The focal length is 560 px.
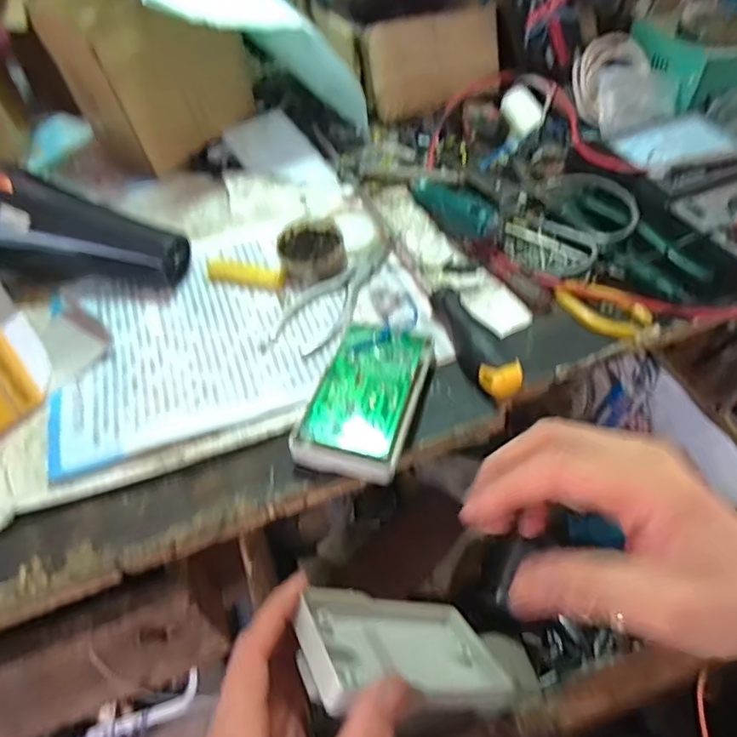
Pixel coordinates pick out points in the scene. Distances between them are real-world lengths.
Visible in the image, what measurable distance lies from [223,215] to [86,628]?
0.347 meters

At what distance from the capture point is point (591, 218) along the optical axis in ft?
1.529

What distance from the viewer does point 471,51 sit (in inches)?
22.15

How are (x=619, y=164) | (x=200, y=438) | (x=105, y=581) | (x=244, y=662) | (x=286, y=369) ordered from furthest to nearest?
(x=619, y=164) > (x=286, y=369) > (x=200, y=438) > (x=105, y=581) > (x=244, y=662)

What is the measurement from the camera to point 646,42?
0.582 metres

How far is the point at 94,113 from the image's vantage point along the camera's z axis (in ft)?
1.733

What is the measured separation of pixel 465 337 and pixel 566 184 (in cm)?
19.7

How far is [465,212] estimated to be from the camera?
1.459 ft

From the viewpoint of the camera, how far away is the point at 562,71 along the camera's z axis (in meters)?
0.583

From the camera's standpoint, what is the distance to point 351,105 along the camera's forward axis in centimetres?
56.5

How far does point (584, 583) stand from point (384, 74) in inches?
19.81

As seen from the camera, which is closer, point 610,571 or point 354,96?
point 610,571

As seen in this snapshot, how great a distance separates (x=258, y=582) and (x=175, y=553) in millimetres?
87

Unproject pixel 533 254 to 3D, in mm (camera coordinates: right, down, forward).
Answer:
(136, -94, 462)

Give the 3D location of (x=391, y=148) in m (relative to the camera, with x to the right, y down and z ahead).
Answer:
(0.023, -0.222, 0.563)

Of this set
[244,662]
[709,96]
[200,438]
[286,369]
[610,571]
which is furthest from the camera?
[709,96]

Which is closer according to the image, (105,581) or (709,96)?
(105,581)

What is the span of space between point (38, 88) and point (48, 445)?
0.527m

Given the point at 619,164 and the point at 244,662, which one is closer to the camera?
the point at 244,662

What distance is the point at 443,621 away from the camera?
0.357 m

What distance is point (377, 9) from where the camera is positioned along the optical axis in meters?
0.618

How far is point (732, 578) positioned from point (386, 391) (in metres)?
0.197

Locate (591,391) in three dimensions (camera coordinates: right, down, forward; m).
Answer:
(0.214, 0.022, 0.537)
